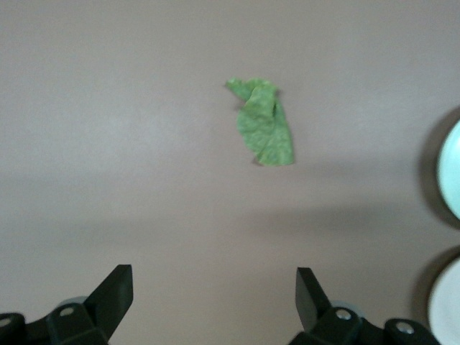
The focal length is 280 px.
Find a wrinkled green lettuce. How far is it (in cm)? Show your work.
Location: (262, 126)
Edge pixels: (248, 80), (274, 165)
Apparent size = √((274 − 248)² + (165 − 80)²) = 89 px
Physical size ≈ 12.8 cm
Depth = focal length × physical size ÷ apparent size = 280 × 12.8 ÷ 89 = 40.3 cm
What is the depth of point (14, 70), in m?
0.406
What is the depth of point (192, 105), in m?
0.408
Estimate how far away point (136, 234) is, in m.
0.428
